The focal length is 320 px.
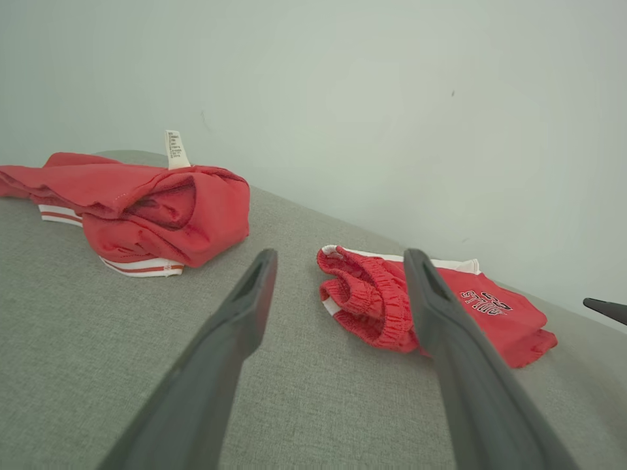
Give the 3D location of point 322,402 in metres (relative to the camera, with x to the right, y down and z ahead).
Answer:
(0.006, 0.116, 0.224)

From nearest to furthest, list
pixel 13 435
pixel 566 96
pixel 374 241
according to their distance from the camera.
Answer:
pixel 13 435 → pixel 374 241 → pixel 566 96

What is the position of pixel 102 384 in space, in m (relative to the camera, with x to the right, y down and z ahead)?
(-0.124, 0.088, 0.193)

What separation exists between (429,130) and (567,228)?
0.376m

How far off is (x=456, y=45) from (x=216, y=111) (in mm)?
432

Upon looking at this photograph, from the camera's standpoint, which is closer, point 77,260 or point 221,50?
point 77,260

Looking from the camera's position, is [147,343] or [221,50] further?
[221,50]

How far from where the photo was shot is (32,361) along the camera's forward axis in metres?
0.192

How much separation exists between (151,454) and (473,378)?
5.8 cm

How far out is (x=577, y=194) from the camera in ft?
1.952

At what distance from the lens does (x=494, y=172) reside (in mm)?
591

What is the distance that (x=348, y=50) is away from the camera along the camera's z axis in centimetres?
52.1

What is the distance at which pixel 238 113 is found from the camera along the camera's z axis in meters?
0.583

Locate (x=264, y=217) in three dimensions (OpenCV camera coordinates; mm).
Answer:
(-60, -22, 397)

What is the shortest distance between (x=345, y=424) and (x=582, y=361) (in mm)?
359

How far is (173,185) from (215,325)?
0.207 metres

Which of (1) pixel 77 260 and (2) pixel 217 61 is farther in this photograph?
(2) pixel 217 61

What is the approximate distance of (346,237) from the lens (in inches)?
17.00

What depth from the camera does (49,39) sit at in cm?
54.7

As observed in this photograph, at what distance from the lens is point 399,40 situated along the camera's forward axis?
507 mm

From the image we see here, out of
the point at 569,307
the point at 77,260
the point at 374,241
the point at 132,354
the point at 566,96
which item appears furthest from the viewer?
the point at 569,307

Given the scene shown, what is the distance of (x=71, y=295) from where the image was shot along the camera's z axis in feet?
0.759

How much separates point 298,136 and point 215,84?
170 millimetres
